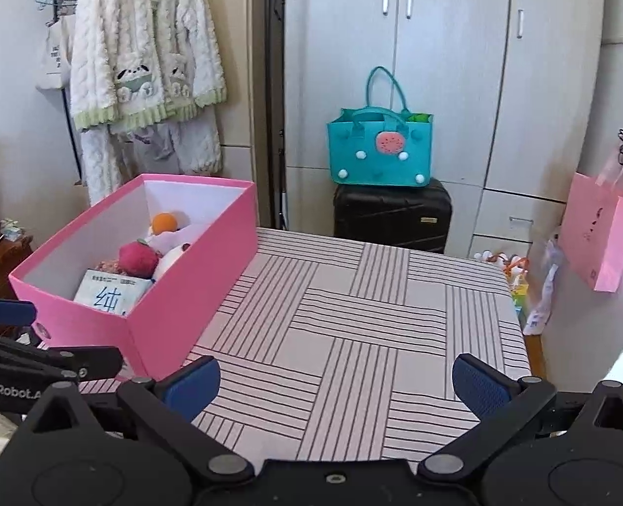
The pink box located at 167,314 is at a depth of 32.6 centimetres.
Comparing the surface at 407,82 with the pink fuzzy ball located at 139,258, the object at greater depth is the surface at 407,82.
As the crow flies, the striped table located at 364,319 to the orange ball located at 163,223 is 32.2 centimetres.
In camera coordinates, the pink paper bag located at 597,236 has a depth of 74.7 centimetres.
As far as I can tell, the striped table located at 364,319 is 42.4 centimetres from the camera.
The z-distance from the camera to the surface at 107,248 is 47.8 centimetres.
The camera depth at the teal felt bag located at 381,147 is 97.3 centimetres.
